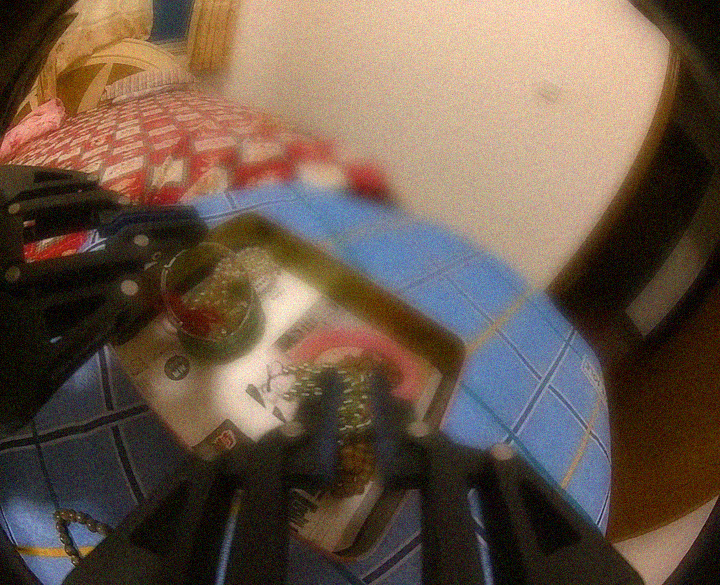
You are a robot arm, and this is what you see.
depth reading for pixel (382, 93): 113.4 cm
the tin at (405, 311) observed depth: 18.2 cm
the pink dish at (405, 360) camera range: 17.5 cm
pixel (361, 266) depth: 25.1 cm
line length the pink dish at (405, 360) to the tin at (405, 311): 3.3 cm
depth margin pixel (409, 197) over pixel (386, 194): 86.9 cm
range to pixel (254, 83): 157.8 cm
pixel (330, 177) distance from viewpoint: 39.6 cm
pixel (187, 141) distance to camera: 36.1 cm
